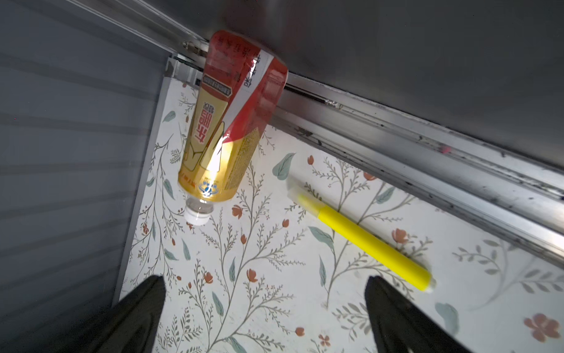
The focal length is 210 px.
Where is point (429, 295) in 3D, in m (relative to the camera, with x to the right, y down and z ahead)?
(0.117, 0.089, 0.181)

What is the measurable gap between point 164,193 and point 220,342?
0.696ft

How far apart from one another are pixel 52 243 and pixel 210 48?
0.361 metres

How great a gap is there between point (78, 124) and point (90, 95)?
0.039 m

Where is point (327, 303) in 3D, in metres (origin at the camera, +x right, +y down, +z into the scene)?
(0.044, 0.119, 0.218)

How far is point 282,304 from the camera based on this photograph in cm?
24.1

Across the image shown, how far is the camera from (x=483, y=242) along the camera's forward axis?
0.164 m

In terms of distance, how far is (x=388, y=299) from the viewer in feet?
0.277

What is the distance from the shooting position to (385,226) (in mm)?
187

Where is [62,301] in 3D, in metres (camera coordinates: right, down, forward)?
(-0.384, 0.205, 0.341)

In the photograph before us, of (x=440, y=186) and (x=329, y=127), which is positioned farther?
(x=329, y=127)

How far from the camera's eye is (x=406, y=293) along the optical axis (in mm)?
187

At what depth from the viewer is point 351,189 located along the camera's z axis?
0.195 meters

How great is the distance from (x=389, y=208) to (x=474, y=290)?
0.076m

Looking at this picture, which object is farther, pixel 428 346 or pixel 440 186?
pixel 440 186

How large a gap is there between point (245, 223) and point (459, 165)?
21.6cm

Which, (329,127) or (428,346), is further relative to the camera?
(329,127)

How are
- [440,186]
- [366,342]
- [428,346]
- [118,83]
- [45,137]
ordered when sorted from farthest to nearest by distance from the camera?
1. [118,83]
2. [45,137]
3. [366,342]
4. [440,186]
5. [428,346]

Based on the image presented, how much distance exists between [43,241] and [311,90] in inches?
16.46

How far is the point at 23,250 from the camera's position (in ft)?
0.852

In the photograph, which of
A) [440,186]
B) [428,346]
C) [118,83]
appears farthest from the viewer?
[118,83]

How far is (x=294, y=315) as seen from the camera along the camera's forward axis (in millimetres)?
235

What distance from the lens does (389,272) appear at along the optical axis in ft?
0.625
